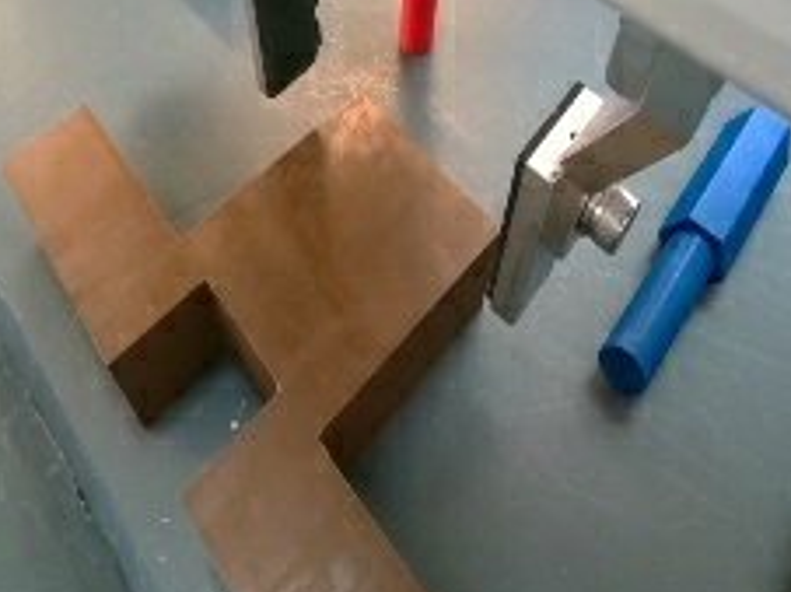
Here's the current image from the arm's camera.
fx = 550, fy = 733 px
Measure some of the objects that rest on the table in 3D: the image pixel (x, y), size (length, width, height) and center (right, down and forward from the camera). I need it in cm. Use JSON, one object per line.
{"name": "blue peg", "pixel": [712, 218], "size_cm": [10.0, 2.2, 2.0], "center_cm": [9.9, -1.4, 18.5]}

